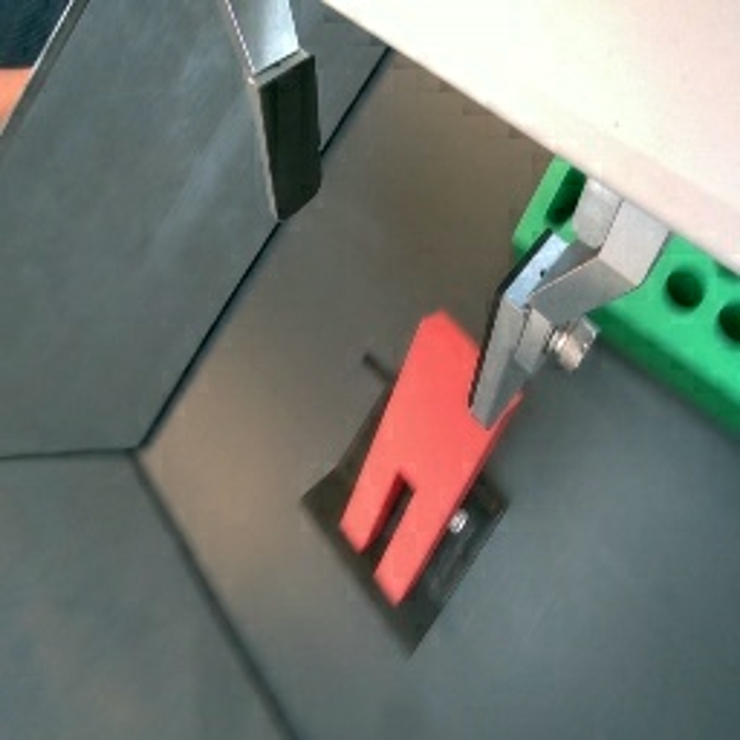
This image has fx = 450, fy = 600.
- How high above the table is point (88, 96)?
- Around 0.123m.
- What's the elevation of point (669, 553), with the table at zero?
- Around 0.000m.
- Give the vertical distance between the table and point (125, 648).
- Around 0.056m.
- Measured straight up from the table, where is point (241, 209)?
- Around 0.029m.
